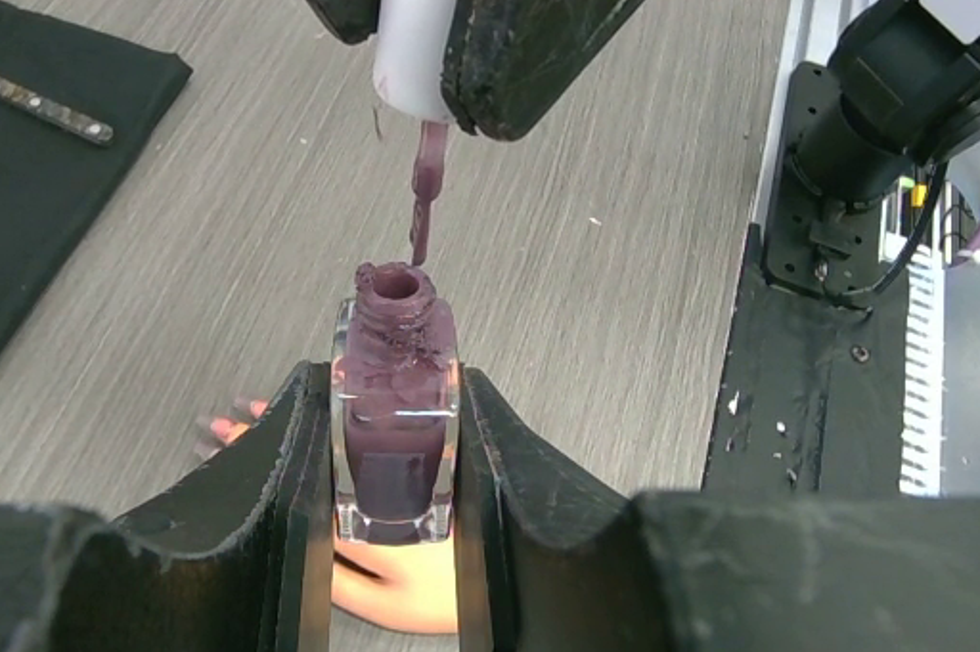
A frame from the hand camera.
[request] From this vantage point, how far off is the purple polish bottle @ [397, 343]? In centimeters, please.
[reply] roughly 11.8 cm
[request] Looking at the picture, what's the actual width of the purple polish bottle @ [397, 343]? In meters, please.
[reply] roughly 0.019 m
